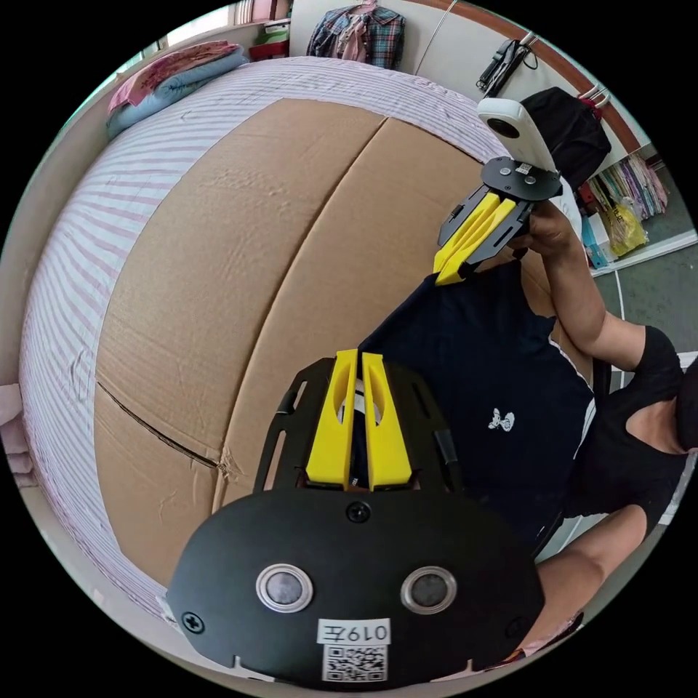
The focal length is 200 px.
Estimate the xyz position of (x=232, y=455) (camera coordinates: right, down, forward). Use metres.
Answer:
(-0.163, 0.139, 0.231)

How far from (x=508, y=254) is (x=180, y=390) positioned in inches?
23.87

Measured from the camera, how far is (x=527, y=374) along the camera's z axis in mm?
292

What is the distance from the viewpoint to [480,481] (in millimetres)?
266

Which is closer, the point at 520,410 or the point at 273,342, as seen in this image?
the point at 273,342

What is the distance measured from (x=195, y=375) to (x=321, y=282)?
21.2 cm

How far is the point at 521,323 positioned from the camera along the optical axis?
29.1 centimetres

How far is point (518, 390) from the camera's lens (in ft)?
0.946

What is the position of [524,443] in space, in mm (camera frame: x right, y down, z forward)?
(336, 175, 288)

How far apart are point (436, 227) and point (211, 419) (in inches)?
17.78

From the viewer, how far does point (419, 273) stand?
0.913 ft

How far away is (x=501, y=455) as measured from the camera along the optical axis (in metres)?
0.278

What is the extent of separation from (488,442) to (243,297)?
1.407ft

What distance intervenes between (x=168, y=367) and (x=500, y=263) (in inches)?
22.58

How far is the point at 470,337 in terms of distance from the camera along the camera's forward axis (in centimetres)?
27.5

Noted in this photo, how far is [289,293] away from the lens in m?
0.251

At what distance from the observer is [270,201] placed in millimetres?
248

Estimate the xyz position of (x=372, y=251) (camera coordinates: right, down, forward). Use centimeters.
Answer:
(3.0, -14.5, 27.0)

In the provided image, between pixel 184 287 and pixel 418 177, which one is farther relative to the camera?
pixel 418 177

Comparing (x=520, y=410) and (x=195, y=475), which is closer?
(x=195, y=475)

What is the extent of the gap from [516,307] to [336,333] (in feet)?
1.061
